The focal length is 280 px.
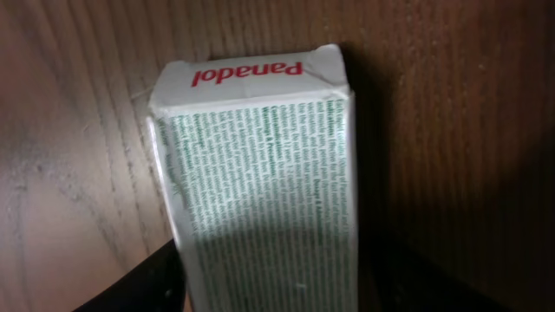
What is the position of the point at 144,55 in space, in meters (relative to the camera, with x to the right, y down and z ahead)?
(-0.045, -0.034, 0.096)

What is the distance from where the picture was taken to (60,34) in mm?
101

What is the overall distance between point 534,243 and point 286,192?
77mm

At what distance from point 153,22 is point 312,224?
8.2 centimetres

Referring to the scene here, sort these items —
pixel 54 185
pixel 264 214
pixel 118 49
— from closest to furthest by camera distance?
pixel 264 214
pixel 118 49
pixel 54 185

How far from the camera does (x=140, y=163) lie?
10.6 centimetres

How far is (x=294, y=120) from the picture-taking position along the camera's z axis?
6.7 centimetres

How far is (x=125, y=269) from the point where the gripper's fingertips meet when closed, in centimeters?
7.2

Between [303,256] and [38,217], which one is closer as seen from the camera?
[303,256]

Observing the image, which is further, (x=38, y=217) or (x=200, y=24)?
(x=38, y=217)

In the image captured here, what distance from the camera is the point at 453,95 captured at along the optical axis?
0.078 meters

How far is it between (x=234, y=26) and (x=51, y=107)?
0.081m

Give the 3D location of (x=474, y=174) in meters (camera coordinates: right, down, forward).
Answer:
(0.059, 0.006, 0.082)

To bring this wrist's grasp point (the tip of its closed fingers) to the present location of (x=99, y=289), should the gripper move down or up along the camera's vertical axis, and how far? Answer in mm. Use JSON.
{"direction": "down", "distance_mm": 27}

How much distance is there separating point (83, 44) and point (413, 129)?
11.5cm

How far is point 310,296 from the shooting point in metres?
0.081

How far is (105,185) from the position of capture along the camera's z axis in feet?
0.369

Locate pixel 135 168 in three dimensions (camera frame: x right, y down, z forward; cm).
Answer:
(-5.3, 0.5, 10.7)

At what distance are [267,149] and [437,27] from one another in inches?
2.24

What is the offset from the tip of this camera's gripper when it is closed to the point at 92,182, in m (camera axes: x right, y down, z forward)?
(-0.074, -0.024, 0.019)

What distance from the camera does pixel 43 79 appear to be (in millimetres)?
107

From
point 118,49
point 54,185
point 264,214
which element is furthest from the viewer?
point 54,185

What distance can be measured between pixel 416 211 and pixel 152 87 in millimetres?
97

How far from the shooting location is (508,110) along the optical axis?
0.251 ft

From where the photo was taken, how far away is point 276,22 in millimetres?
84

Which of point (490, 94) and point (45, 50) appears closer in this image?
point (490, 94)

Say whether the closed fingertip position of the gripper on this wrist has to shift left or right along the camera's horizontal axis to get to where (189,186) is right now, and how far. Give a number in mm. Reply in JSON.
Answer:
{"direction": "left", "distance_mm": 22}
